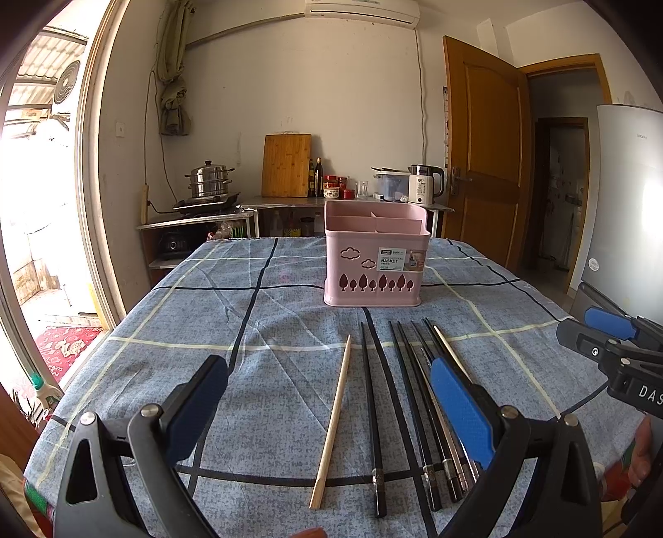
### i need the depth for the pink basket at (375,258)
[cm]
34.0

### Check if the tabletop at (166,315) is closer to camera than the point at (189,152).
yes

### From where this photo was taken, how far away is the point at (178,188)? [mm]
1520

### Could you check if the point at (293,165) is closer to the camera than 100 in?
yes

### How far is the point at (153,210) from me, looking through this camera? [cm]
127.6

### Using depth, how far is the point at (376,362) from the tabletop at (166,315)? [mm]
302

